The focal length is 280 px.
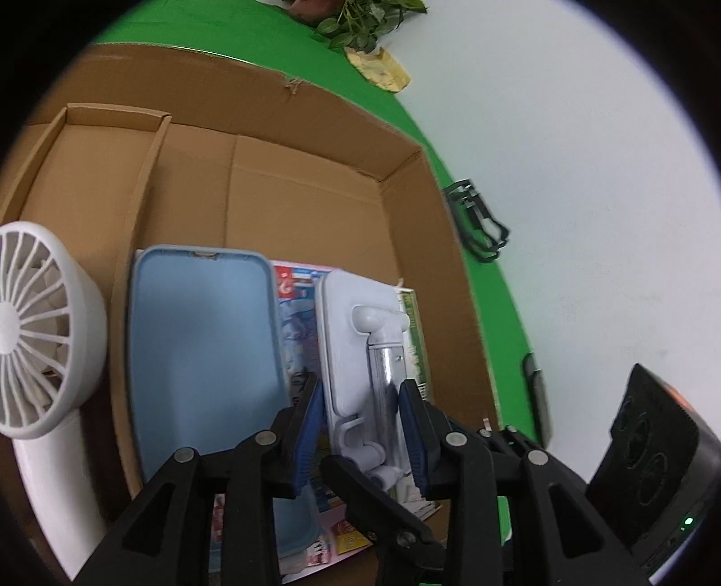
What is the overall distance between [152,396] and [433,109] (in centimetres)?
68.0

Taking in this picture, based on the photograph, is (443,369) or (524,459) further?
(443,369)

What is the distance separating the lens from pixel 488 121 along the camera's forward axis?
42.4 centimetres

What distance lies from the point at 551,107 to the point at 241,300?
1.955ft

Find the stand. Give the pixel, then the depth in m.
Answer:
(360, 333), 0.137 m

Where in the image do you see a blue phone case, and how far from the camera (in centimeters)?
(203, 355), 12.4 centimeters

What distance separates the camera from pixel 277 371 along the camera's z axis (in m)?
0.15

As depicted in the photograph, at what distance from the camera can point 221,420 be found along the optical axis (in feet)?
0.39

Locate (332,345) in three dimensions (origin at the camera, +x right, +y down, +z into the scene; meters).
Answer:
(-0.013, 0.016, 0.123)

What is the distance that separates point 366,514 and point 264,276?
13.6 cm

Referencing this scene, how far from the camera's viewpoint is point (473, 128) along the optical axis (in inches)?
17.75

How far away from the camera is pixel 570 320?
411mm

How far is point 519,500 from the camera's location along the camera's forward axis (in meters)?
0.06

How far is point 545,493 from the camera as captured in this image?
0.05 metres

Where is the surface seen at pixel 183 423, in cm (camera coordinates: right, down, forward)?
(-8.7, 5.5, 10.6)

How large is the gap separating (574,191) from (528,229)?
0.12 m

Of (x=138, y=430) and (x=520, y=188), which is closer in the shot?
(x=138, y=430)

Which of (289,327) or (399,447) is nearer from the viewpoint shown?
(399,447)

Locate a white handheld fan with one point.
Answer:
(35, 342)

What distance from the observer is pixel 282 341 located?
15.2 centimetres
